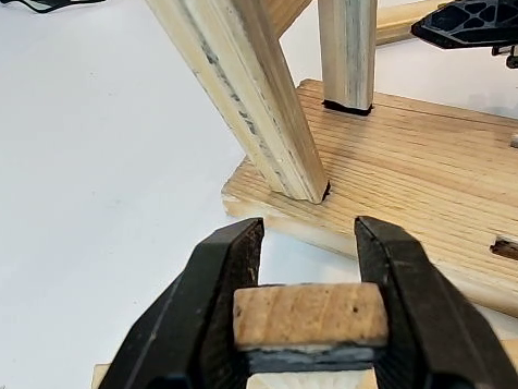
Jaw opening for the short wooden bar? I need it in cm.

1.8

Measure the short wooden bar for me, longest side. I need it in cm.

3.1

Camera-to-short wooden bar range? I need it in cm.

6.6

